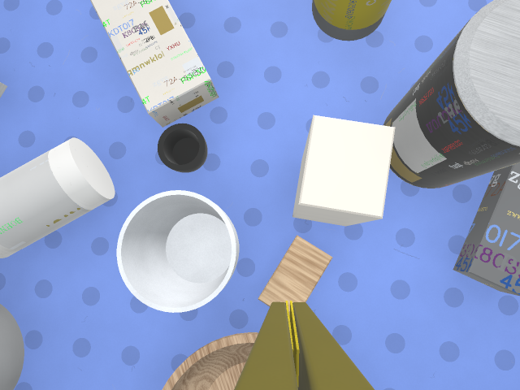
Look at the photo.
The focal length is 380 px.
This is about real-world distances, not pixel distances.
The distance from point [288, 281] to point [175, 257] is 8 cm.
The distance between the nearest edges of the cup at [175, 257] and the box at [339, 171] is 3 cm.
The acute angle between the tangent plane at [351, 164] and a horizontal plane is 0°.
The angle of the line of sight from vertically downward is 7°.
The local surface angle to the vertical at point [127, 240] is 2°.
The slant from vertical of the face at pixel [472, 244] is 0°.
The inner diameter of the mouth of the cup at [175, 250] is 6 cm.
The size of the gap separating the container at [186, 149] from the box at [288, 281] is 8 cm.
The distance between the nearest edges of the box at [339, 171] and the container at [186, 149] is 7 cm.
